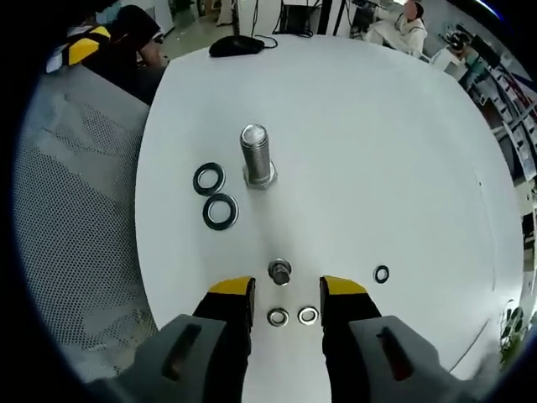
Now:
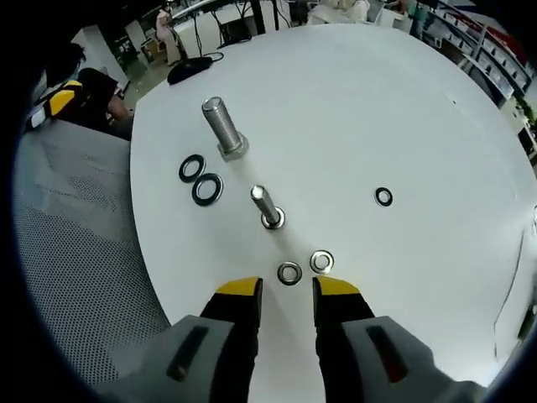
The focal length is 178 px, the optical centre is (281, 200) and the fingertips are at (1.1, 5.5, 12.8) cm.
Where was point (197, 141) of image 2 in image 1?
[221, 146]
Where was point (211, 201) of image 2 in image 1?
[222, 227]
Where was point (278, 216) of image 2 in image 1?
[286, 280]
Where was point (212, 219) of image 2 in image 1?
[218, 246]
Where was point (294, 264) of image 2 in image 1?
[284, 313]
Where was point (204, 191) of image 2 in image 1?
[216, 213]
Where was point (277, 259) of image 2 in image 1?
[271, 303]
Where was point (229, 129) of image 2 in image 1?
[263, 164]
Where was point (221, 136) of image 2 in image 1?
[252, 167]
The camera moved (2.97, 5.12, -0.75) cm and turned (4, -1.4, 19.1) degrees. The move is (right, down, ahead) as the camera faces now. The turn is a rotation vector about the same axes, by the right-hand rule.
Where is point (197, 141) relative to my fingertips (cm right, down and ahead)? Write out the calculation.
Match in image 1: (221, 146)
Lens distortion: too large to triangulate
Depth by eye ≈ 19.7 cm
Right of the camera ≈ -10.5 cm
Down from the camera ≈ -7.5 cm
Offset = (right, down, depth) − fingertips = (-10.5, -7.5, 19.7) − (1.1, 5.5, 12.8) = (-11.6, -13.0, 6.9) cm
Between the fingers? no
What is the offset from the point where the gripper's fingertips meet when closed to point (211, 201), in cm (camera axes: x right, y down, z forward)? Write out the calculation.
Match in image 1: (222, 227)
Lens distortion: small
With the camera's turn undone = (222, 227) rotated by (-4, 1.4, -19.1) degrees = (240, 257)
Shift in y = 257 − 201 = 56 px
Pixels from centre = 257 − 200 = 57 px
Depth = (focal length × move down − pixels from centre × move ahead) / shift = (178 × 5.12 − 57 × (-0.75)) / 56 = (911.36 − (-42.75)) / 56 = 954.11 / 56 = 17.0 cm
Right of the camera ≈ -7.0 cm
Down from the camera ≈ 0.0 cm
Offset = (right, down, depth) − fingertips = (-7.0, 0.0, 17.0) − (1.1, 5.5, 12.8) = (-8.1, -5.5, 4.2) cm
Between the fingers? no
